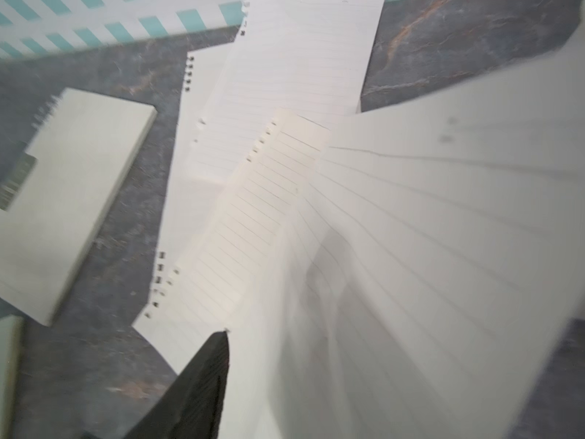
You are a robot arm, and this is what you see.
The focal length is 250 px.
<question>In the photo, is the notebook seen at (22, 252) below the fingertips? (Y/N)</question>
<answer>N</answer>
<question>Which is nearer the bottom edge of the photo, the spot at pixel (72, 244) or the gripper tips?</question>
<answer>the gripper tips</answer>
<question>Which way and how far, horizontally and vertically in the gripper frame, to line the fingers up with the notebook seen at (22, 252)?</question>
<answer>left 27.8 centimetres / down 5.8 centimetres</answer>
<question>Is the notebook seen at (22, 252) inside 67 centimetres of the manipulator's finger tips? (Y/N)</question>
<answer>Y</answer>
